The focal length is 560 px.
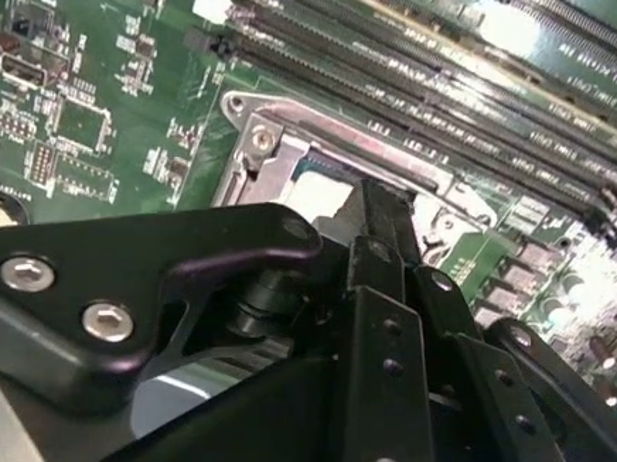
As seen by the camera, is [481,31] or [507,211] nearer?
[481,31]

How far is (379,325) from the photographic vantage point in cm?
9.0

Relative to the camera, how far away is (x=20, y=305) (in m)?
0.068

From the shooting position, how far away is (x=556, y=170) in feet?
0.607

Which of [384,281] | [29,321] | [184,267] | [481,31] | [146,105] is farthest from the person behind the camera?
[146,105]

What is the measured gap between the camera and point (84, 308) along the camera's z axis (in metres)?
0.072

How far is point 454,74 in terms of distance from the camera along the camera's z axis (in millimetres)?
174

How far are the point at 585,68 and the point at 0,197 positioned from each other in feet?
0.676

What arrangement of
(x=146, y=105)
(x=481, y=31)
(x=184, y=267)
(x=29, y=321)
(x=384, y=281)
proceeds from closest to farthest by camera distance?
(x=29, y=321) < (x=184, y=267) < (x=384, y=281) < (x=481, y=31) < (x=146, y=105)

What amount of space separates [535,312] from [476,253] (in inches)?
1.50

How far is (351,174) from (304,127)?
22mm

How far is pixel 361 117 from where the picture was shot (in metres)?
0.184

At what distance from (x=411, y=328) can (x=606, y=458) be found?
0.041 meters

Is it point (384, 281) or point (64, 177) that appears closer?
point (384, 281)

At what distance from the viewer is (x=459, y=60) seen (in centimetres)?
17.2

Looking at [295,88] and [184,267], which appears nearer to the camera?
[184,267]

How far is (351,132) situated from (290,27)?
0.038 metres

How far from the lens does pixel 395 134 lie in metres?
0.186

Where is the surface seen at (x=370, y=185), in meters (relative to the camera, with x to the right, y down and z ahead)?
(0.017, -0.012, 0.154)

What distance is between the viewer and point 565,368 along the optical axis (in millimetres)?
112

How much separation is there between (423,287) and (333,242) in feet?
0.073

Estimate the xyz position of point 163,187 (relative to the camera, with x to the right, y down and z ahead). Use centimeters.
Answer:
(-5.2, -1.6, 20.5)

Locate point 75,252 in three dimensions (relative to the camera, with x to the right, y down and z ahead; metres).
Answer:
(-0.032, 0.003, 0.080)
